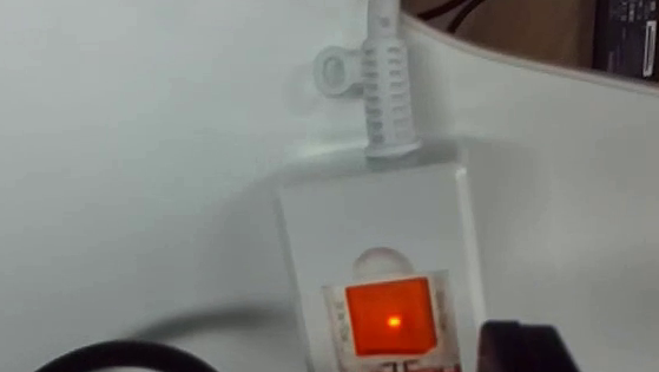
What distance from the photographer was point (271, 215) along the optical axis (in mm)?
258

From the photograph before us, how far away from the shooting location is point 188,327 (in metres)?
0.269

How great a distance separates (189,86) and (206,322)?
72 millimetres

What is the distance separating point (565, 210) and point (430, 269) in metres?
0.057

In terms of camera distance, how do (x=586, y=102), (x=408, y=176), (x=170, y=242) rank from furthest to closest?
(x=170, y=242), (x=586, y=102), (x=408, y=176)

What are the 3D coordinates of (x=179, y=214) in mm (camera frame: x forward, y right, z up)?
(261, -45, -9)

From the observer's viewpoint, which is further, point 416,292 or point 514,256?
point 514,256

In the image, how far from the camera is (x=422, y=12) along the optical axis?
994 millimetres

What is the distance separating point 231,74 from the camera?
25.0cm

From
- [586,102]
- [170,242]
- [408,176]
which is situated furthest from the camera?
[170,242]

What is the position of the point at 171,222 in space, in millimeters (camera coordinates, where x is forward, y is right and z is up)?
(262, -47, -11)

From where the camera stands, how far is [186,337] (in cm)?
27.0

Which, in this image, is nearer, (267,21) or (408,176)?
(408,176)

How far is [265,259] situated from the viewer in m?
0.262

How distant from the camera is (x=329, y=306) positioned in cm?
22.1

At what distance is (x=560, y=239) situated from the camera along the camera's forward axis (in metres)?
0.252

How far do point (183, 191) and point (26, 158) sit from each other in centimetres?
4.7

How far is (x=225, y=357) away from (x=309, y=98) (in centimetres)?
8.6

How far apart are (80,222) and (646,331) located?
175mm

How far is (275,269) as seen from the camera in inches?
10.32

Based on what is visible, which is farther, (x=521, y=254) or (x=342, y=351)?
(x=521, y=254)

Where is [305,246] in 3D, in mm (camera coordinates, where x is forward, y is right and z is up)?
(217, -6, -15)

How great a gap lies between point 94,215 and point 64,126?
2.7cm
